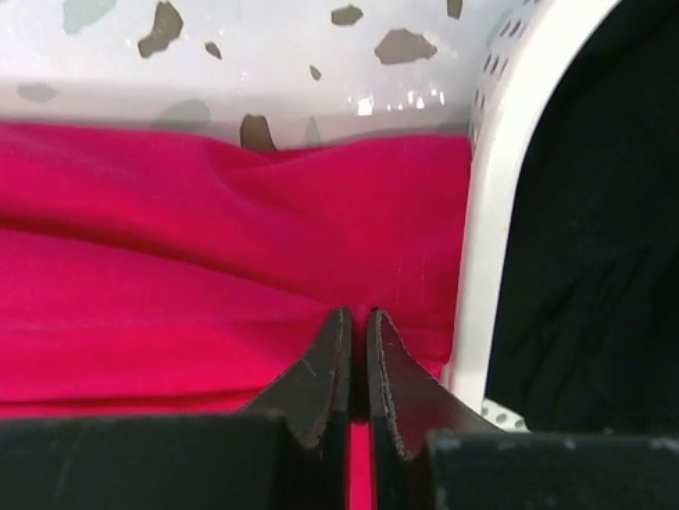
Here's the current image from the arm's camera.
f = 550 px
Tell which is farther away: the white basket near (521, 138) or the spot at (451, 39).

The spot at (451, 39)

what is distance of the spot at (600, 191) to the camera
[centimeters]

15.1 cm

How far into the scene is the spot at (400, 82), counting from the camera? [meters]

0.193 m

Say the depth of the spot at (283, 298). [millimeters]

177 mm

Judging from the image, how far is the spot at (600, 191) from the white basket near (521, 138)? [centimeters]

5.3 cm

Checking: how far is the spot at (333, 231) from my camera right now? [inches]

7.1 in

